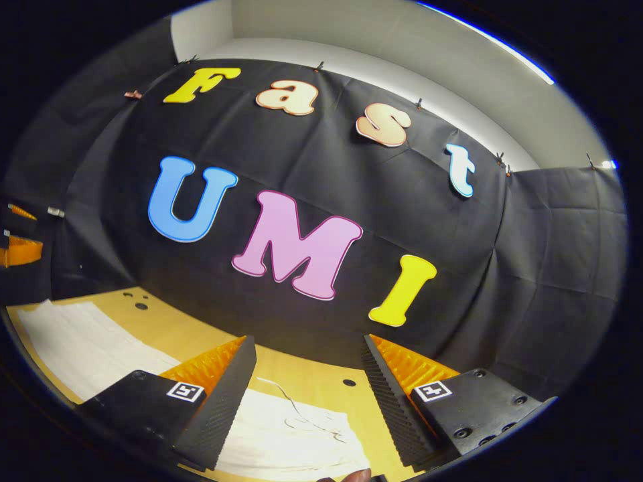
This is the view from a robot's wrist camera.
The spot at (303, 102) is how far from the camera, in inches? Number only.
28.4
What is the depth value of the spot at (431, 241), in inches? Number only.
30.8
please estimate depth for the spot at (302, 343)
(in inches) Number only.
29.0
